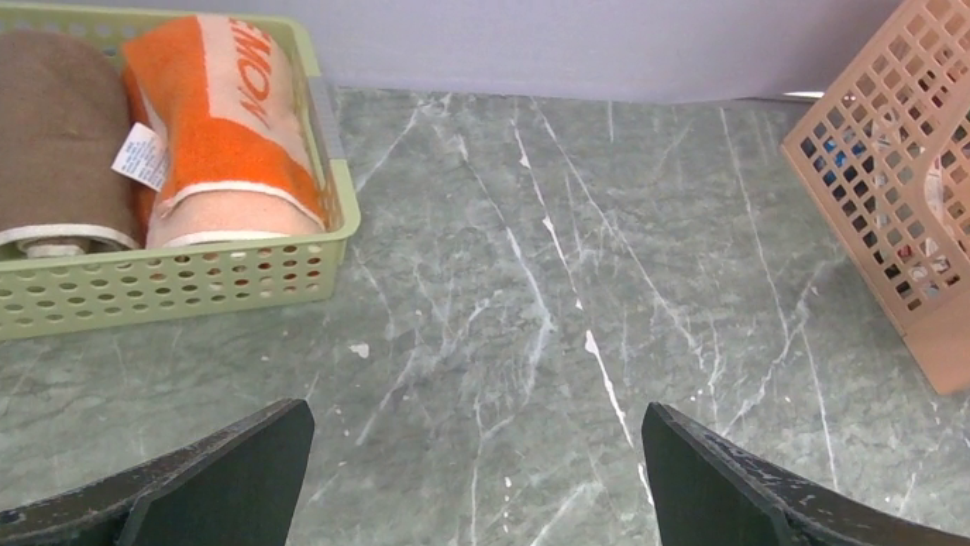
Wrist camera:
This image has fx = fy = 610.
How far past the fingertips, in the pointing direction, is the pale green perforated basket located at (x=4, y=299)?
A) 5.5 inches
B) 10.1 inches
A
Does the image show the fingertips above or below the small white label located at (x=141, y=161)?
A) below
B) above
A
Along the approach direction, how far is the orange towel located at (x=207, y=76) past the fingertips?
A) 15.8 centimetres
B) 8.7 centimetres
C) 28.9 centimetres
C
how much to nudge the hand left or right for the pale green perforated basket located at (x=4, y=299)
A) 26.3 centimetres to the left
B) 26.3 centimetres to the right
A
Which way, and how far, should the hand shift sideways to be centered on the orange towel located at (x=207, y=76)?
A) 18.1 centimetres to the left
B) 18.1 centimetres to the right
A
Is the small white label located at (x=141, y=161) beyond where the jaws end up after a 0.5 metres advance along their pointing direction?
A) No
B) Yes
A
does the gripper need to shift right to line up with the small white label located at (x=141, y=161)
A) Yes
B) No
B
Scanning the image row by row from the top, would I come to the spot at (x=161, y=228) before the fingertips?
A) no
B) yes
B
